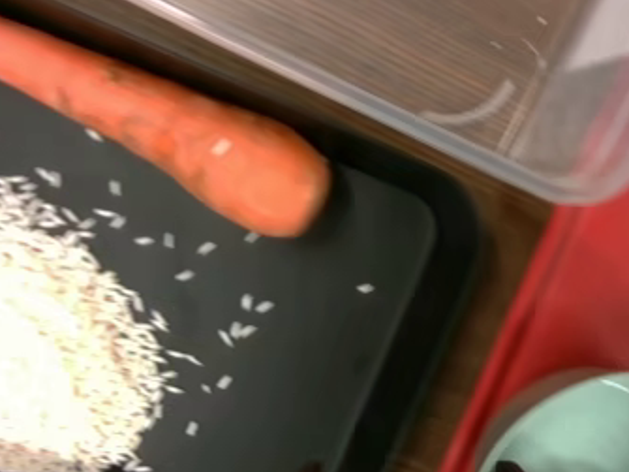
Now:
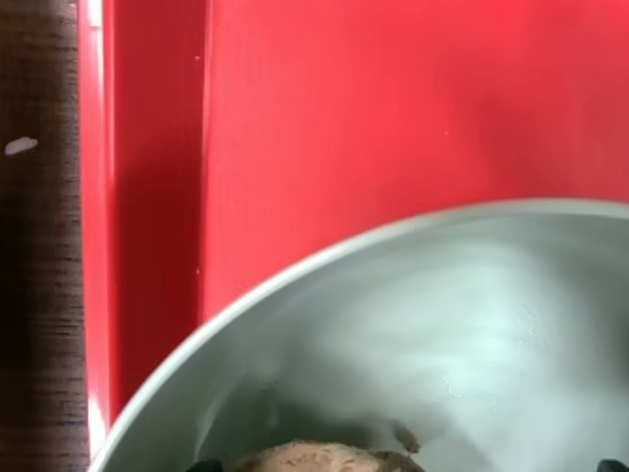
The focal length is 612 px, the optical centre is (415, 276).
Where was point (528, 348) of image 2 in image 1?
out of view
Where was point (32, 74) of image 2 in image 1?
[476, 268]
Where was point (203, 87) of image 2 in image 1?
[541, 293]
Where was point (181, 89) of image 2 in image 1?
[536, 293]
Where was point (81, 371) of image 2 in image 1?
[441, 391]
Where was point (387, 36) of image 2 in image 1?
[615, 293]
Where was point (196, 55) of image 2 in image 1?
[544, 281]
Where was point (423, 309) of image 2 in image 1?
[597, 404]
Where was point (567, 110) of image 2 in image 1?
out of view
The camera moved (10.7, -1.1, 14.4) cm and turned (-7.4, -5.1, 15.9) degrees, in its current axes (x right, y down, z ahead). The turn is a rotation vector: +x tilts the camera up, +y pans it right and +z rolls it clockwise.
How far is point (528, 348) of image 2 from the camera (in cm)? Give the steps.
Match in image 1: out of view, so can't triangulate
Estimated depth ~ 11.8 cm
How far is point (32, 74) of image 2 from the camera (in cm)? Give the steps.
Match in image 1: (476, 268)
Lens distortion: small
With the camera's turn undone = (476, 268) rotated by (7.4, 5.1, -15.9) degrees = (516, 164)
Disparity in x = 516 - 32 = 484 px
Pixels from centre = 516 - 415 = 101 px
Depth = (focal length * move right - pixels from centre * move ahead) / disparity = (612 * 10.7 - 101 * 14.4) / 484 = (6548.4 - 1454.4) / 484 = 5094 / 484 = 10.5 cm
